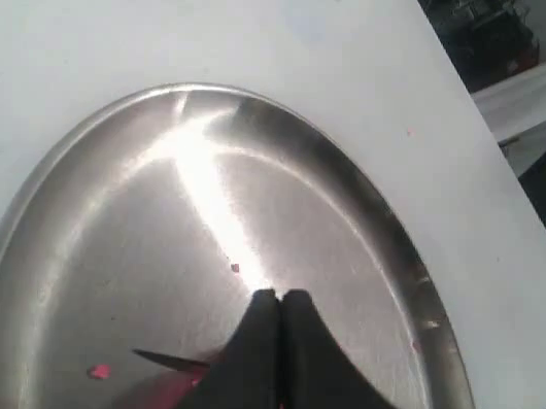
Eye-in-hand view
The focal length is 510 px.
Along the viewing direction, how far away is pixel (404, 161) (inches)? About 15.0 in.
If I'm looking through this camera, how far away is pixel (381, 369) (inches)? Its depth is about 10.1 in.
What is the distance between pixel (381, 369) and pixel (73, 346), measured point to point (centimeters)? I get 16.0 cm.
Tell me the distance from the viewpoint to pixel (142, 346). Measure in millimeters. About 168 mm from the camera.
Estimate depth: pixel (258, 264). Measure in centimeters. The depth is 22.2 cm.
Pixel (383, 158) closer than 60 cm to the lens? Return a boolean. true
